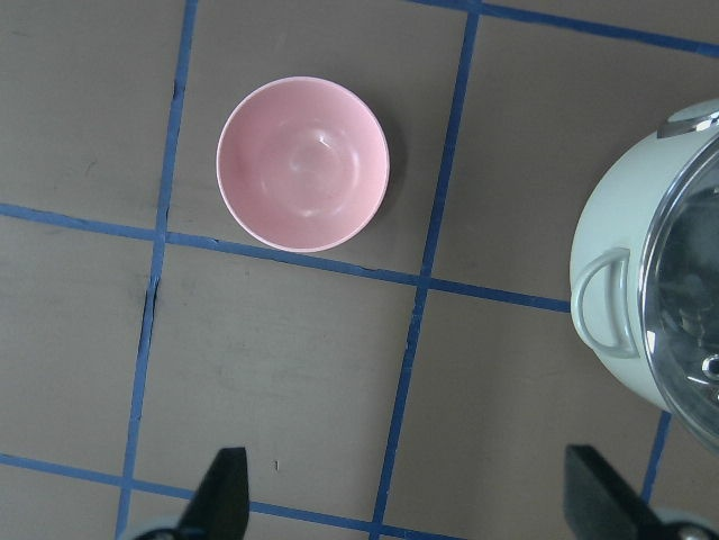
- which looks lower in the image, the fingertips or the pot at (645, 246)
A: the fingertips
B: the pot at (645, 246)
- A: the fingertips
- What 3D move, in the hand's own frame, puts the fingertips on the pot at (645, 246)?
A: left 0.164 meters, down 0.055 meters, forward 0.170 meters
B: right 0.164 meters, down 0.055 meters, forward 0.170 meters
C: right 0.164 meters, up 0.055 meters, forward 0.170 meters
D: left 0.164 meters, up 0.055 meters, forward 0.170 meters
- C: right 0.164 meters, up 0.055 meters, forward 0.170 meters
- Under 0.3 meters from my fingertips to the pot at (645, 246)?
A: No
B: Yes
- B: Yes
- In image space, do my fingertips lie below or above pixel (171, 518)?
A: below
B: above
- B: above
